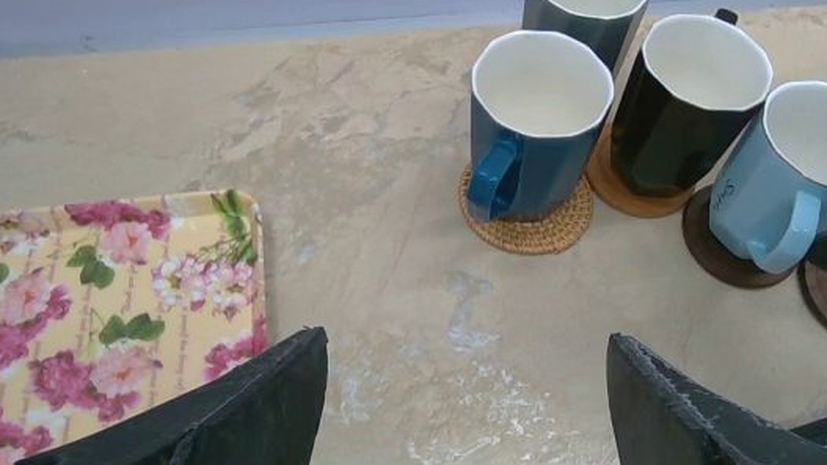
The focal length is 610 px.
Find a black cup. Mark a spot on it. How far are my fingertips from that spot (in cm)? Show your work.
Where the fingertips would meet: at (465, 348), depth ~ 14.8 cm
Black cup: at (700, 77), depth ~ 39.2 cm
Ahead = object depth - fingertip depth = 39.2 - 14.8 = 24.4 cm
Right of the fingertips ~ 13.7 cm
Down from the fingertips ~ -13.3 cm
Total distance = sqrt(ahead**2 + right**2 + down**2) = sqrt(24.4**2 + 13.7**2 + (-13.3)**2) = 31.0 cm
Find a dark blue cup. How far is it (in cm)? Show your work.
Location: (543, 91)
Opposite edges: (538, 219), (544, 32)
Size in pixels = sqrt((544 - 538)**2 + (219 - 32)**2) = 187 px
Physical size ~ 11.9 cm
Depth = focal length * physical size / size in pixels = 610 * 11.9 / 187 = 38.8 cm
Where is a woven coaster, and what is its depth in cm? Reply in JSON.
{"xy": [550, 234], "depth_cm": 43.7}
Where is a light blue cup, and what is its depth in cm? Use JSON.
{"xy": [819, 151], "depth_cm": 38.1}
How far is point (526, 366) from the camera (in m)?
0.394
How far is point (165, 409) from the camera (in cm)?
9.5
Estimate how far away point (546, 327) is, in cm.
40.8
